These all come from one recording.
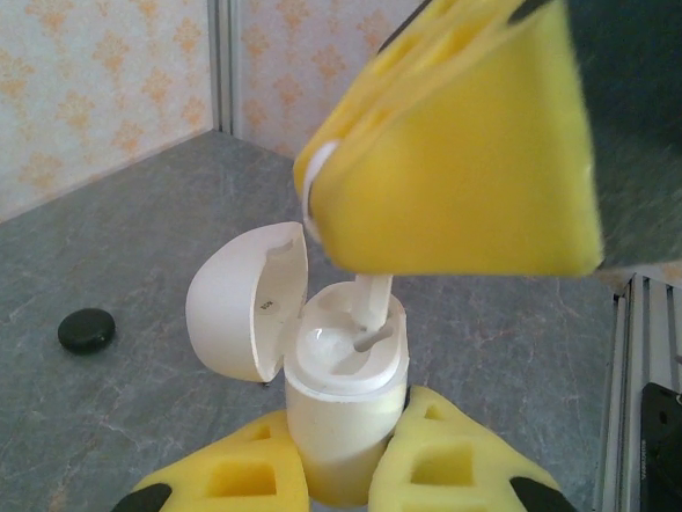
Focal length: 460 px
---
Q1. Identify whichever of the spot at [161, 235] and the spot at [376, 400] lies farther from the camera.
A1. the spot at [161, 235]

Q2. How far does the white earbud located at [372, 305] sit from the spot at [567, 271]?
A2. 3.1 cm

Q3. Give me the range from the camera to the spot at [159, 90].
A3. 71.4 cm

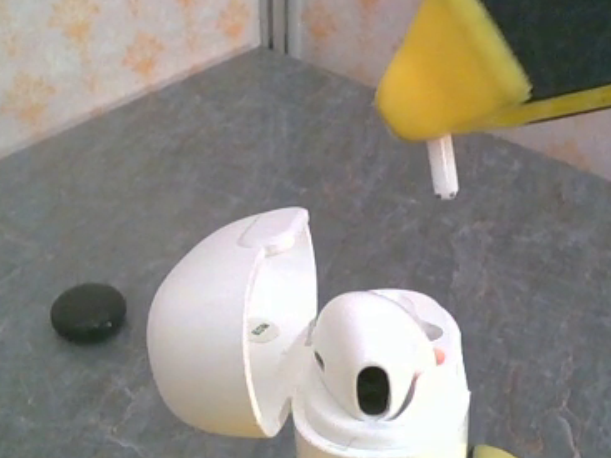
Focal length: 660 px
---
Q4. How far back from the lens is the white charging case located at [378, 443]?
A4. 6.7 cm

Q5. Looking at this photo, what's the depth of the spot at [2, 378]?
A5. 43.9 cm

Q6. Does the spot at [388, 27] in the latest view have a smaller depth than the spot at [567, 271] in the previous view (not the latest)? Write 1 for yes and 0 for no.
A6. 0

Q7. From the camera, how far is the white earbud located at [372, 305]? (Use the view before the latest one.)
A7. 7.9 cm

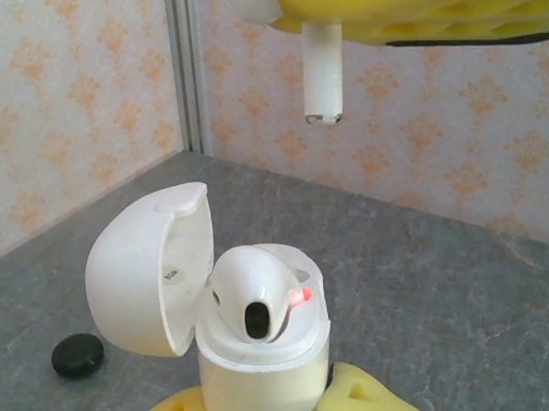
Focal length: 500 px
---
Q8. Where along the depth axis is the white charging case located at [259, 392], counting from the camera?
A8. 6.7 cm

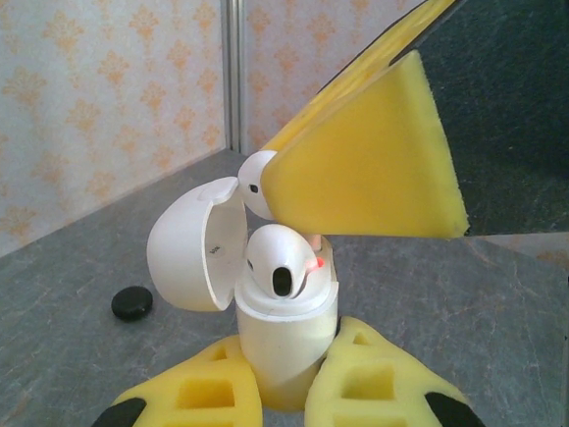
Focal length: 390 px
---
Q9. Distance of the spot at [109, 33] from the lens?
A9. 59.9 cm

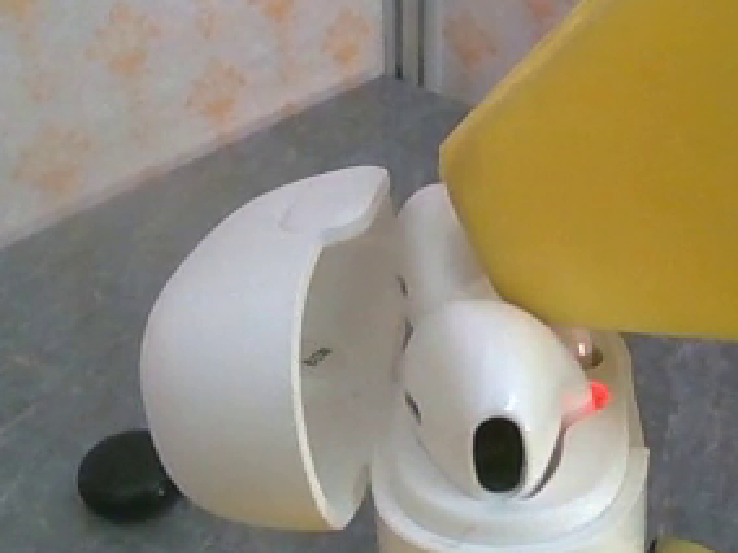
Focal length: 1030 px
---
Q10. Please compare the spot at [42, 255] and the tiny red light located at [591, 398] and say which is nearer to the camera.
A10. the tiny red light located at [591, 398]

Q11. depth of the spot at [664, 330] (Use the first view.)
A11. 56.3 cm

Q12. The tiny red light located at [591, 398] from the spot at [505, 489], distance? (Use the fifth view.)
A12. 1.0 cm

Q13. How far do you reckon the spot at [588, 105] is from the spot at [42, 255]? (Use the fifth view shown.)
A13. 65.1 cm

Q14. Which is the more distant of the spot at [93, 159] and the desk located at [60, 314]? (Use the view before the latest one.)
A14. the spot at [93, 159]

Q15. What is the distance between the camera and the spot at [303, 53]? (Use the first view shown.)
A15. 72.7 cm

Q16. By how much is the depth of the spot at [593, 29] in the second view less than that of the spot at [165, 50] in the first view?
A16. 56.4 cm

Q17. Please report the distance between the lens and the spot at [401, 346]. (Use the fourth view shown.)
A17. 46.4 cm

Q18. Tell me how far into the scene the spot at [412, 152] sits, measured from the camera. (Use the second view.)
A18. 67.1 cm

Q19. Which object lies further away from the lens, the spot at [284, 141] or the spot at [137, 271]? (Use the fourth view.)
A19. the spot at [137, 271]

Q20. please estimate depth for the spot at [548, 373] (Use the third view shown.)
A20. 46.5 cm

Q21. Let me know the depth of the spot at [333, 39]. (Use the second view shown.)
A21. 85.1 cm

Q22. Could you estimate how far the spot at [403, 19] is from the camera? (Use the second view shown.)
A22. 77.3 cm

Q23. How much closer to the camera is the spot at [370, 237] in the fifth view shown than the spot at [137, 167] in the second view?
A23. 54.7 cm

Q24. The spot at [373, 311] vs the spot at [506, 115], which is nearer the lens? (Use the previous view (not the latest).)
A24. the spot at [506, 115]

